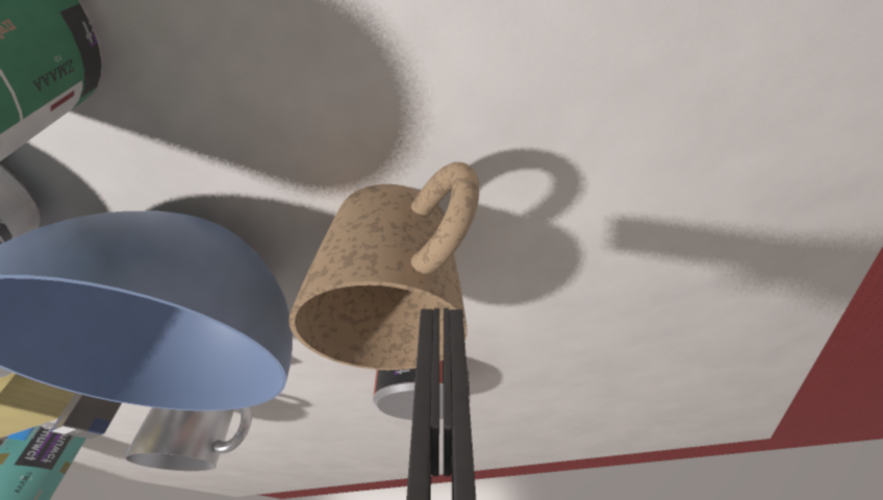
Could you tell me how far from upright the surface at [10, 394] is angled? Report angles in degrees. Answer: 0°
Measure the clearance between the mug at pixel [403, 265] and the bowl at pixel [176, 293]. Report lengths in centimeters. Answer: 1.3 centimetres
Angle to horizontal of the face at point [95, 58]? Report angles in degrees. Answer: 89°
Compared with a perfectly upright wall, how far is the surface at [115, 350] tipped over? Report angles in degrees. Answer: 16°
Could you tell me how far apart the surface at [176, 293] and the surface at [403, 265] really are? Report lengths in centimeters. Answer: 8.5 centimetres
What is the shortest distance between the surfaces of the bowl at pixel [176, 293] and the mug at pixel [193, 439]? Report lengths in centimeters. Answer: 13.4 centimetres
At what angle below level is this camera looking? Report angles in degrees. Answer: 42°
